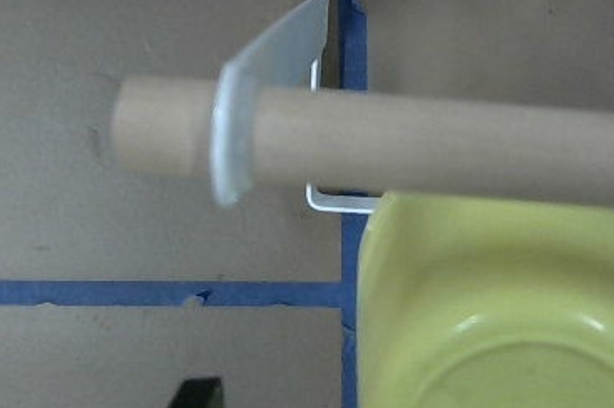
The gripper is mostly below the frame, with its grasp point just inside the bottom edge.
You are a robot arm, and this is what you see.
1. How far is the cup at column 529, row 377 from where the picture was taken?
4.9 in
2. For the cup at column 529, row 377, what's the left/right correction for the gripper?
Right by 0.4 in
